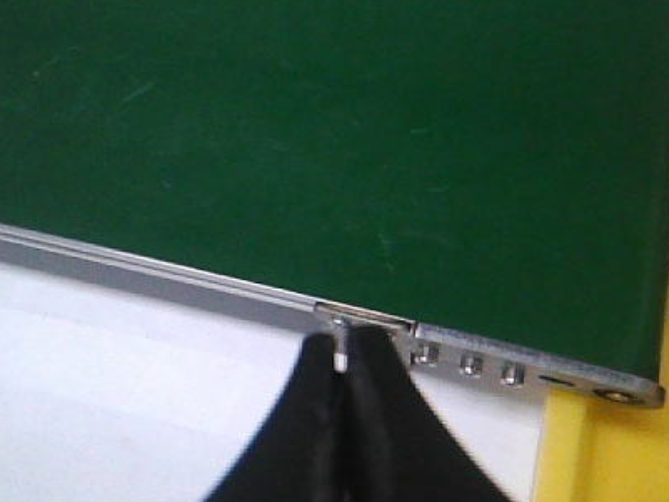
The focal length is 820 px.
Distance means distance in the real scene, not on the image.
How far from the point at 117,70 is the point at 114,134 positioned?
0.087 feet

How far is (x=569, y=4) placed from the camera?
0.301 metres

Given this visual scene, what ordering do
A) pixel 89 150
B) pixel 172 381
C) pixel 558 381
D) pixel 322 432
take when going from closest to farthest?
pixel 322 432, pixel 558 381, pixel 89 150, pixel 172 381

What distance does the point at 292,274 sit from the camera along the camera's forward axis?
27.9 centimetres

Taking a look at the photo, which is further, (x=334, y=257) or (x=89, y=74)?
(x=89, y=74)

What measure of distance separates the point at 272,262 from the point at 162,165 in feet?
0.181

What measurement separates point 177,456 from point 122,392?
0.113ft

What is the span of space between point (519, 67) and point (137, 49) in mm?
144

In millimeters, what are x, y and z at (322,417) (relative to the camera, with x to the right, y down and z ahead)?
(-1, 18, 91)

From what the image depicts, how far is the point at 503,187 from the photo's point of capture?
0.283 metres

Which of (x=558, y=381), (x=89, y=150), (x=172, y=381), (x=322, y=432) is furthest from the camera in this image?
(x=172, y=381)

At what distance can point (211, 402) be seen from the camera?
0.338m

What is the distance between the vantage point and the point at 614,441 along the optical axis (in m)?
0.322

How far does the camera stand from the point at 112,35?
0.311m

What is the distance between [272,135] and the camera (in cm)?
29.5

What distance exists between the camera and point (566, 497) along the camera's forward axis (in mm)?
287

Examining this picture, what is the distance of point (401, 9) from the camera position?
12.05 inches

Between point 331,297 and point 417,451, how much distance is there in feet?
0.631

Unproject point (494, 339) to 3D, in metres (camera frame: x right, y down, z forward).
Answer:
(0.051, 0.028, 0.267)

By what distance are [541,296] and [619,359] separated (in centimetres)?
3.0

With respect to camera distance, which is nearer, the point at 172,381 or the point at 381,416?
the point at 381,416

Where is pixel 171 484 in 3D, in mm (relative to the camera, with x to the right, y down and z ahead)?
(-63, 89, 329)
